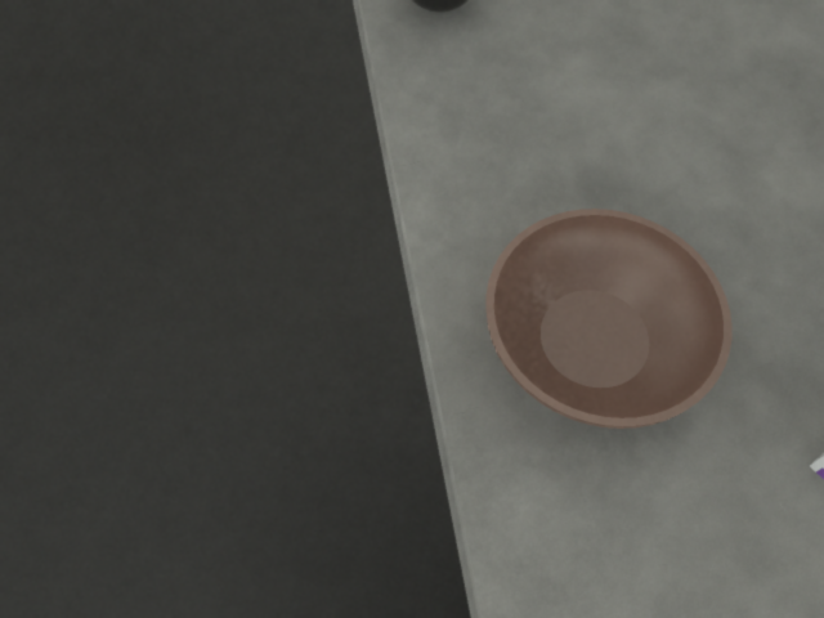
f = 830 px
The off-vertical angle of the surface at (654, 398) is 48 deg.
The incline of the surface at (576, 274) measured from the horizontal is 33 deg.
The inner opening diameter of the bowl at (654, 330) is 116 mm.
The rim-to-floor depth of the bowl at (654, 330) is 31 mm.
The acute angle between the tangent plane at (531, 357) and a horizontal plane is 35 deg.
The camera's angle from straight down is 28 deg.
